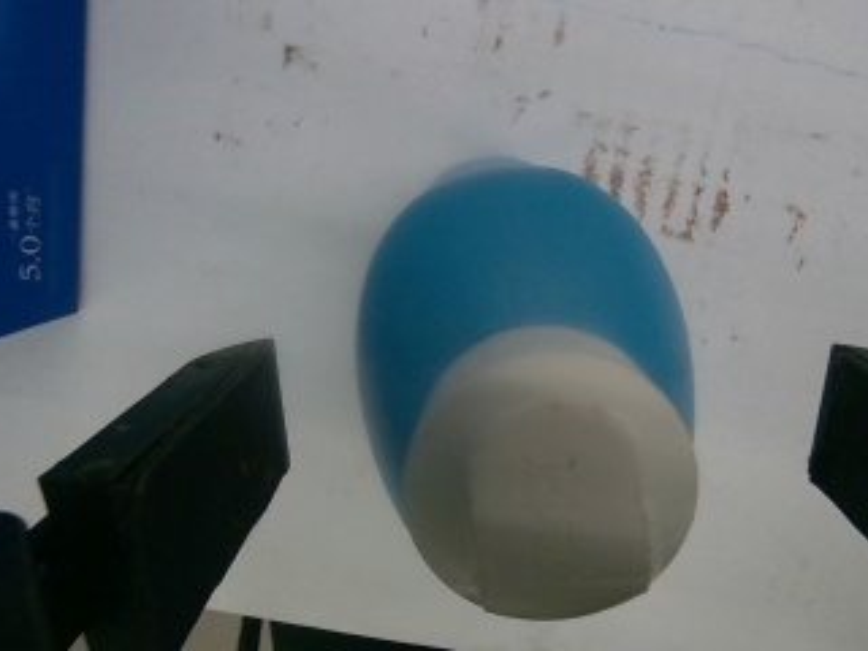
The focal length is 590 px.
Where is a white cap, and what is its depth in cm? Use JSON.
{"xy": [549, 467], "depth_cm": 5.4}
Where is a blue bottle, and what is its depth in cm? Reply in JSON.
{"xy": [524, 359], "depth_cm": 6.3}
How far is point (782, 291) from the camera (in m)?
0.253
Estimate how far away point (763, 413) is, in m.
0.268
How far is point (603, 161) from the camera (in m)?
0.237
